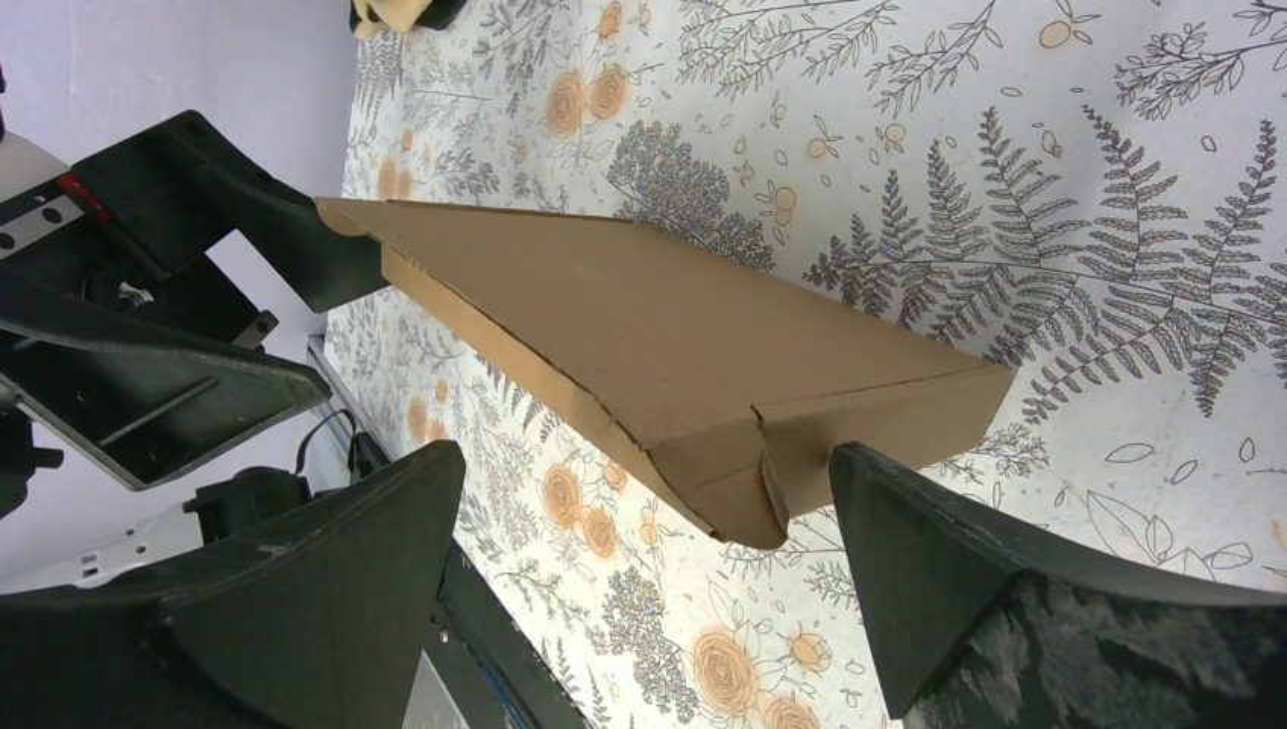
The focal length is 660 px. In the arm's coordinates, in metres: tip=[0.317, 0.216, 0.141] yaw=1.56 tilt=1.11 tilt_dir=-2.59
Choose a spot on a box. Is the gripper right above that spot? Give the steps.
Box: at (708, 368)
Going straight down, the gripper lands at: (921, 416)
Offset right in the image ≈ 0.006 m (as if seen from straight overhead; perspective puts the point's pixel left of the landing spot)
Offset up in the image ≈ 0.019 m
Image right, in the arm's axes = (cos(yaw), sin(yaw)) = (cos(1.56), sin(1.56)) = (0.011, 1.000)
Image up, in the arm's axes = (-sin(yaw), cos(yaw)) = (-1.000, 0.011)
Move = offset right × image right + offset up × image up = 0.006 × (0.011, 1.000) + 0.019 × (-1.000, 0.011) = (-0.019, 0.006) m
Target = tip + move = (0.317, 0.216) + (-0.019, 0.006) = (0.298, 0.222) m
Distance to move = √((-0.019)² + 0.006²) = 0.01992 m
Lined up (within 0.02 m)? 0.01992 < 0.02, so yes
